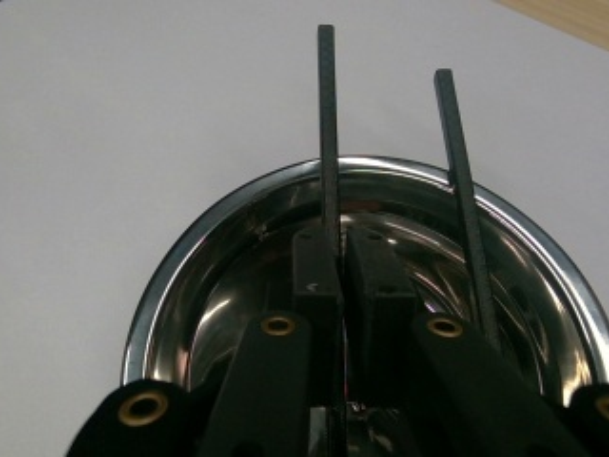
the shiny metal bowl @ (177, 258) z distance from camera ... 13.6 cm
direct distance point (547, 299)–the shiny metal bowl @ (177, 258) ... 11.6 cm
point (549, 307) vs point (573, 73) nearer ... Point (549, 307)
